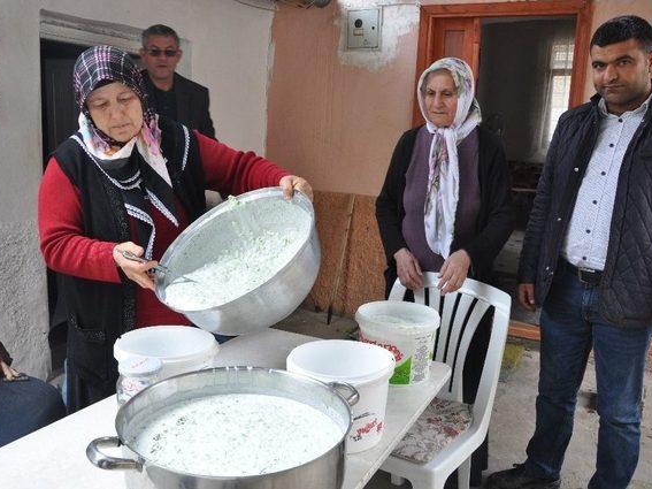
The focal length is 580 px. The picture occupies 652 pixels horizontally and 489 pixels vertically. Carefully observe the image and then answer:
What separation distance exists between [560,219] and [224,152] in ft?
3.91

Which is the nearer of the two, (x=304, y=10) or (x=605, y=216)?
(x=605, y=216)

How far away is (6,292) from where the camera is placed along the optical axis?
2.58 metres

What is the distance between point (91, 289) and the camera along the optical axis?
1.62 m

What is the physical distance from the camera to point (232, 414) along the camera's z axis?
40.1 inches

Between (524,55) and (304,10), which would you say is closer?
(304,10)

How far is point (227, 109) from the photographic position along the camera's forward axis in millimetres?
3890

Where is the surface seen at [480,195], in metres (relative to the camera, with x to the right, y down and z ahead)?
(0.59, -0.19, 2.19)

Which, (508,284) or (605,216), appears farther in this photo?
(508,284)

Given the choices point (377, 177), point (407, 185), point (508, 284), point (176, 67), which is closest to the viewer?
point (407, 185)

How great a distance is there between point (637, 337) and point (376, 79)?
266 centimetres

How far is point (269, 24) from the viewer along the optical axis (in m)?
4.28

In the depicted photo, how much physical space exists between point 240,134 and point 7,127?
1798 millimetres

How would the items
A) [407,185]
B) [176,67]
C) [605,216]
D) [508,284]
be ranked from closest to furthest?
[605,216]
[407,185]
[176,67]
[508,284]

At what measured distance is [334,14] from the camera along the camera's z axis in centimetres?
409

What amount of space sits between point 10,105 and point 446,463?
2244 mm

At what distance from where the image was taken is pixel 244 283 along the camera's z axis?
1.30 meters

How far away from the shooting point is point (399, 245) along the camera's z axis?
2261mm

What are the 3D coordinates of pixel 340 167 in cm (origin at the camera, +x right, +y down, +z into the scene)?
(11, -57, 427)

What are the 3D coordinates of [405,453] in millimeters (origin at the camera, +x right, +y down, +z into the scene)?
(233, 614, 1692)

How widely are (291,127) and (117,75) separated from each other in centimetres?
287

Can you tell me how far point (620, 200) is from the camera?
1.87 metres

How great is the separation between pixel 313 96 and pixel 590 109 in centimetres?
255
